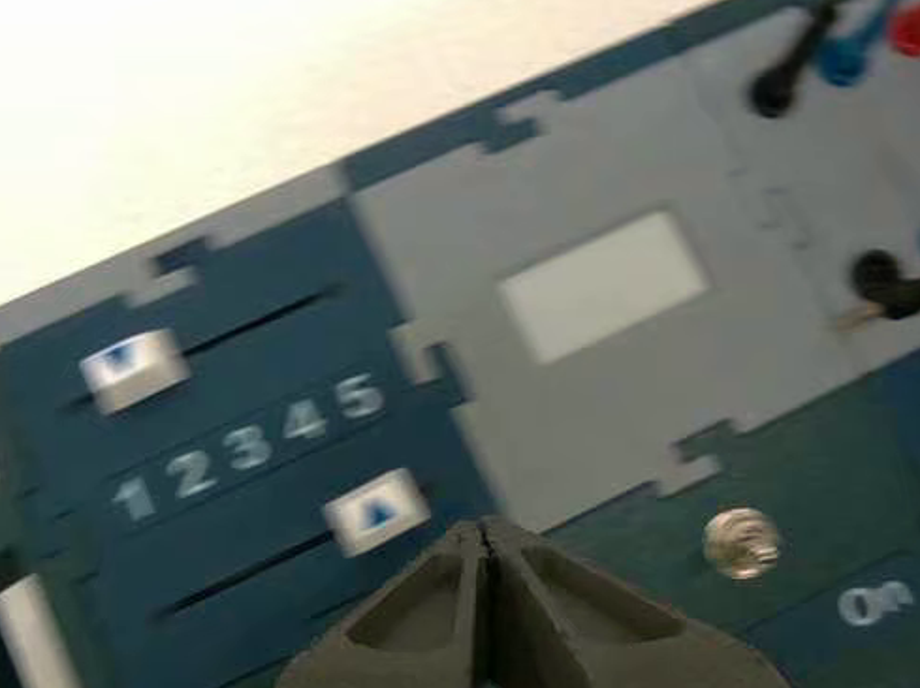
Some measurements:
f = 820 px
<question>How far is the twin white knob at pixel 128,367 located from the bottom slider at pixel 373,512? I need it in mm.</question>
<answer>66</answer>
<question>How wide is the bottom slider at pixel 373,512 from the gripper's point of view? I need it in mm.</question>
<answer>14</answer>
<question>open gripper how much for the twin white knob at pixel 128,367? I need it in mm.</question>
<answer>14</answer>
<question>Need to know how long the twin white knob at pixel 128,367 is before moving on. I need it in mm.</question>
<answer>22</answer>
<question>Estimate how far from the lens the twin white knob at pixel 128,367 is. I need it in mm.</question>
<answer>187</answer>
